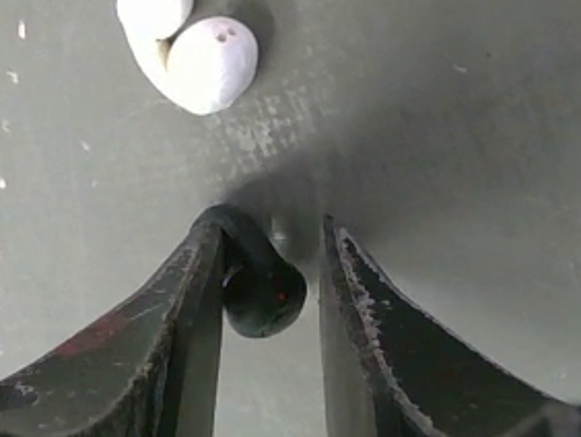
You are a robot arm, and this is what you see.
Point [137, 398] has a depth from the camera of 7.7 centimeters.
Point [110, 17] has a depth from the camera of 15.4 centimeters.
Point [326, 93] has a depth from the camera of 14.0 centimeters.
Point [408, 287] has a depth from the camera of 15.1 centimeters.
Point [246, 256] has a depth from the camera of 15.4 centimeters.
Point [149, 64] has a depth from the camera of 14.6 centimeters.
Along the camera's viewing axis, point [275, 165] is 15.2 centimeters out.
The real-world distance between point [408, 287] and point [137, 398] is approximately 8.2 centimeters.
